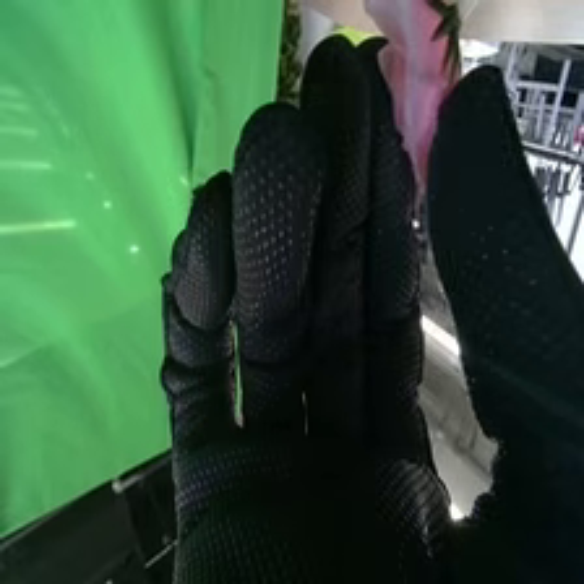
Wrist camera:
From the lens, point (102, 222) is about 39.8 inches away.
The z-distance from the camera to point (152, 134) is 42.0 inches.
Point (79, 142) is at a depth of 36.3 inches.
